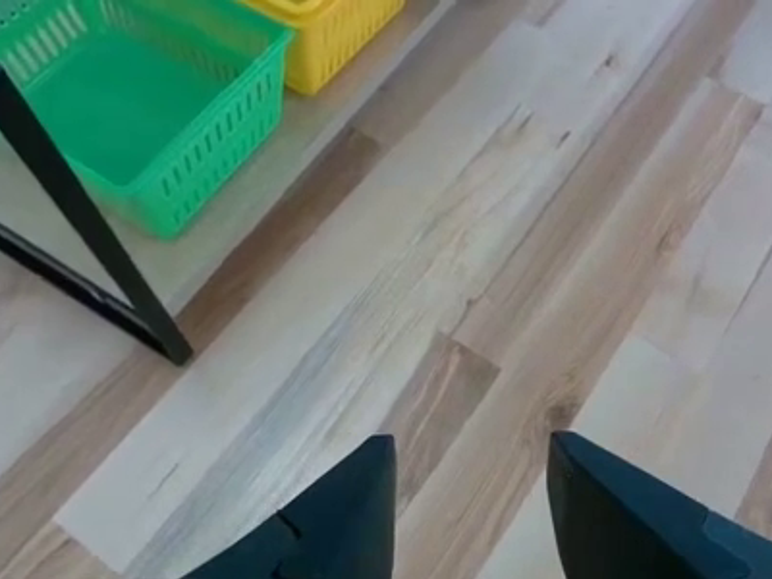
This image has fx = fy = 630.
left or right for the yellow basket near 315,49 left
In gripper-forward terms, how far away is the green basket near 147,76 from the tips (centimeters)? 29.3 centimeters
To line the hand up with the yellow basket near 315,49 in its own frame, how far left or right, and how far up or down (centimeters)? left by 6.0 centimeters and up by 9.2 centimeters
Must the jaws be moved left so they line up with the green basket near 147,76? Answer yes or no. yes
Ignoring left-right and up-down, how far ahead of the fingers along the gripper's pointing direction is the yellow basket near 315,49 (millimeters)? 246 millimeters
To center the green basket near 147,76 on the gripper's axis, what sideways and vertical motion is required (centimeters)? left by 16.4 centimeters and up by 8.4 centimeters
